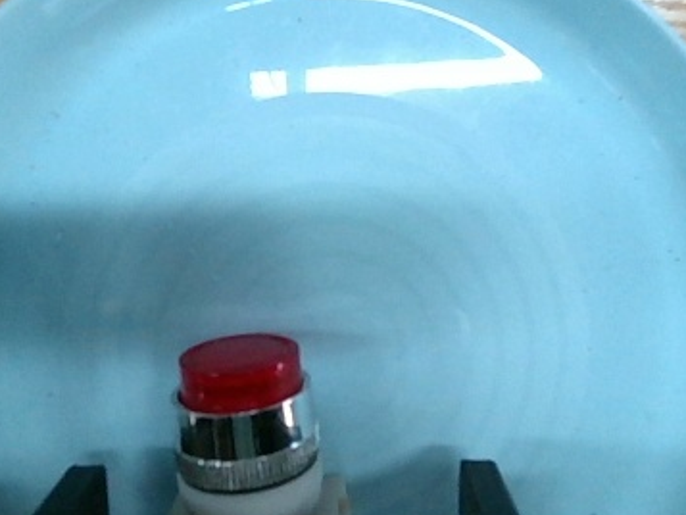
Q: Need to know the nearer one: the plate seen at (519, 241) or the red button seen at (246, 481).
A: the red button
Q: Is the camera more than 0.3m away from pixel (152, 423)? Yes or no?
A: no
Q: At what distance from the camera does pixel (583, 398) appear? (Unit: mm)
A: about 170mm
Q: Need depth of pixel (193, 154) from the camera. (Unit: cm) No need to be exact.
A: about 15cm
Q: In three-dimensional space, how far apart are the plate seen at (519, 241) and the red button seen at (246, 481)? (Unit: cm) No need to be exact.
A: about 8cm
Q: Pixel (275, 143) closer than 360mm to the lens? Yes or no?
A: yes
